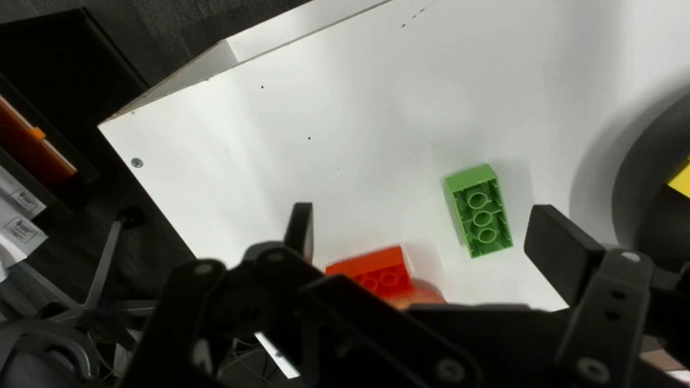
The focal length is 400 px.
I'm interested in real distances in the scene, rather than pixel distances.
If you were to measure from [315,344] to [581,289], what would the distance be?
88 mm

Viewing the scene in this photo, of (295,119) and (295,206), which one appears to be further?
(295,119)

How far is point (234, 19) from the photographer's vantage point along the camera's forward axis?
95.2 cm

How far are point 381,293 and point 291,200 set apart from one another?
105 millimetres

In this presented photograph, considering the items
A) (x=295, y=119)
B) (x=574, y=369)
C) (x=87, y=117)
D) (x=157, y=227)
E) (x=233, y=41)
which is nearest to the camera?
(x=574, y=369)

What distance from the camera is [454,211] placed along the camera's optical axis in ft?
0.990

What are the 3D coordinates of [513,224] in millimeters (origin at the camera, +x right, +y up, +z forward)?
(130, -23, 309)

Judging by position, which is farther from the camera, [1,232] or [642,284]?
[1,232]

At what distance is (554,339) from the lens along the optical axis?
0.279ft

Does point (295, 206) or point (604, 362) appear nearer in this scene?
point (604, 362)

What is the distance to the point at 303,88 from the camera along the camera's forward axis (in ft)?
0.829

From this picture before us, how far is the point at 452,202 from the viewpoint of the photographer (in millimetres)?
298

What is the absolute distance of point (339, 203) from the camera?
29.8 centimetres

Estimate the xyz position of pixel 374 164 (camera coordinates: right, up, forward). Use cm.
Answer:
(2.0, 2.2, 28.1)

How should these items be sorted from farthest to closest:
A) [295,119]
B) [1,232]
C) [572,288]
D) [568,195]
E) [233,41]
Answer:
[1,232], [233,41], [568,195], [295,119], [572,288]

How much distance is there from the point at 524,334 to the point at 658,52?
0.247 m

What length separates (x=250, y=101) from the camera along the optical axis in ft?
0.843

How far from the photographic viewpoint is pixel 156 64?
1.015 meters

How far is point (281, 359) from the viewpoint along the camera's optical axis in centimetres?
39.5

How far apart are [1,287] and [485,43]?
6.193 feet

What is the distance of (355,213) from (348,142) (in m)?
0.059

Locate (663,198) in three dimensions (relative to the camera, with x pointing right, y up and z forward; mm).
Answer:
(233, -2, 291)

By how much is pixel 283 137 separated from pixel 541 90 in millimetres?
171
